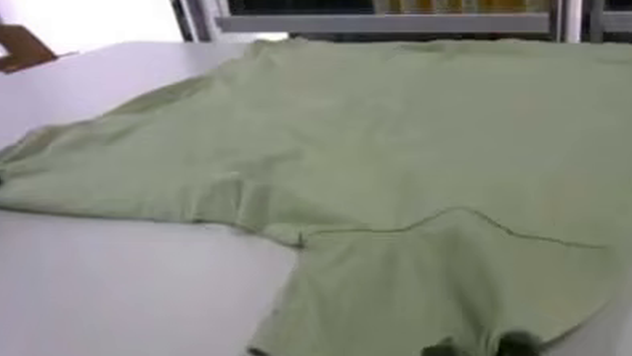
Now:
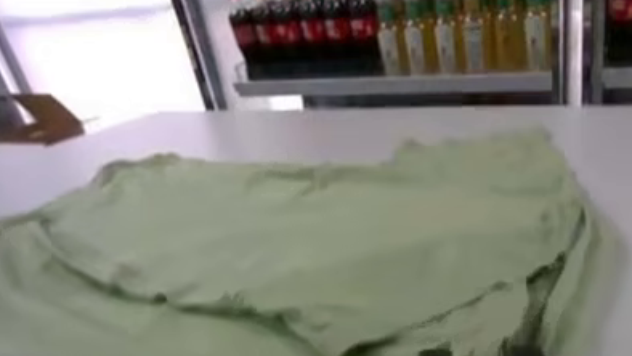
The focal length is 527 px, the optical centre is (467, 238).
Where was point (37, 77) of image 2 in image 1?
[8, 7]
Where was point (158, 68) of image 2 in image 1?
[136, 0]
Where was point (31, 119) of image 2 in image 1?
[4, 52]
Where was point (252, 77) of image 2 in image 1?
[234, 11]
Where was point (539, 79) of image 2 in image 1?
[536, 20]
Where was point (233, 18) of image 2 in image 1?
out of view
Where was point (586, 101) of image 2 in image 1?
[585, 42]
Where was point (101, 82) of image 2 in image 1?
[77, 14]
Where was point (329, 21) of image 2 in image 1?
out of view
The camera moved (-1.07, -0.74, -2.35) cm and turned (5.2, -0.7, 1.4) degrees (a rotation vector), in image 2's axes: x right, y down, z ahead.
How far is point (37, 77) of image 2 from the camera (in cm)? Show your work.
Same point in image 1: (8, 7)
Lens distortion: small
Without the rotation = (8, 7) rotated by (-5.2, 0.7, -1.4) degrees = (29, 75)
Disparity in x = 29 - 37 = -8 px, too small to triangulate
Depth by eye ≈ 248.3 cm
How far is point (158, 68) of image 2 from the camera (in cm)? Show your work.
Same point in image 1: (136, 0)
Lens distortion: small
Without the rotation = (136, 0) rotated by (-5.2, 0.7, -1.4) degrees = (151, 65)
Disparity in x = 151 - 158 = -7 px, too small to triangulate
Depth by eye ≈ 227.0 cm
